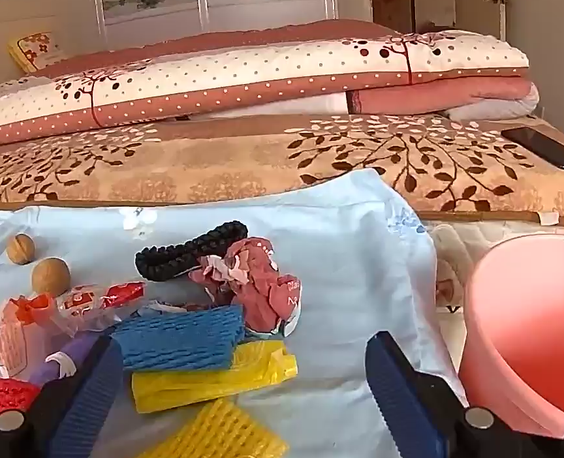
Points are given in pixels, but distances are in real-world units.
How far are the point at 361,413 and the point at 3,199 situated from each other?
0.645 m

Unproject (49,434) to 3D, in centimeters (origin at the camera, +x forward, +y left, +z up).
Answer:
(6.6, 4.8, -4.4)

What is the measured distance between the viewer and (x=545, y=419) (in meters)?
0.158

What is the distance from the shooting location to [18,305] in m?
0.222

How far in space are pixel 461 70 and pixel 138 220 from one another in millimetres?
585

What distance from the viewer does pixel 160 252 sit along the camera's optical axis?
26.2cm

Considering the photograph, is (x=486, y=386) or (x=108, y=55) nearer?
(x=486, y=386)

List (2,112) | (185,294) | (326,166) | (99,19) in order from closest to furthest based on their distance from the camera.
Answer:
(185,294), (326,166), (2,112), (99,19)

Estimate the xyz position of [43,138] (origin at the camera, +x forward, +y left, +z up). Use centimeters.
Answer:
(78.9, 54.1, 21.1)

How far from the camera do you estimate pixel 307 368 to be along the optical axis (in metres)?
0.251

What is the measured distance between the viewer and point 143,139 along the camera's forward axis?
0.676 metres

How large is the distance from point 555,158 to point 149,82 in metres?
0.723

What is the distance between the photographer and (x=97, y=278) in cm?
34.5

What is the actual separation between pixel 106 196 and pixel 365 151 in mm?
371

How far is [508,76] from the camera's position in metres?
0.628

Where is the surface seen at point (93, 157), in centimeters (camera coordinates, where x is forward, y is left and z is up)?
(62.8, 32.0, 12.4)

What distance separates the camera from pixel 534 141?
551 mm

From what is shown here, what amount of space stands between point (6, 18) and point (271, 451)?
2369 mm

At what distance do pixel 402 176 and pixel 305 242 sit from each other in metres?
0.191

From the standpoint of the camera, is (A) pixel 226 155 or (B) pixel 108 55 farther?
(B) pixel 108 55

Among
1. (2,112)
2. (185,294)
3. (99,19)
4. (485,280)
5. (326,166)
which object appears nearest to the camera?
(485,280)

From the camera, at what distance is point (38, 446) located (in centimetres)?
6.3

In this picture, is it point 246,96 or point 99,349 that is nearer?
point 99,349
